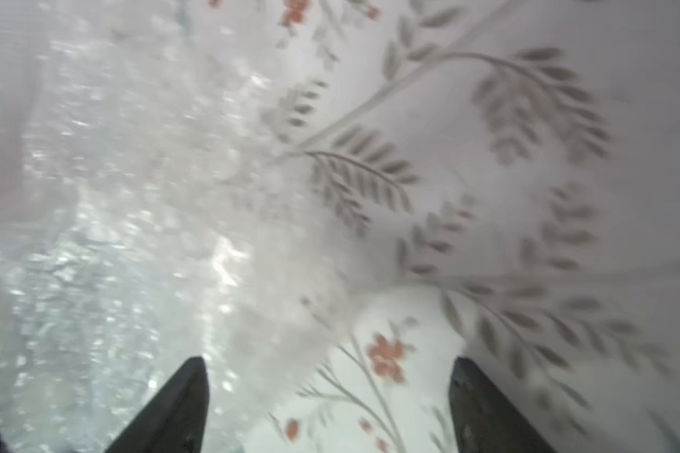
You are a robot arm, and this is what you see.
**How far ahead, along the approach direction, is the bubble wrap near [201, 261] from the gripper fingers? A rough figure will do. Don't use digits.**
seven centimetres

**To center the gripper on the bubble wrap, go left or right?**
left

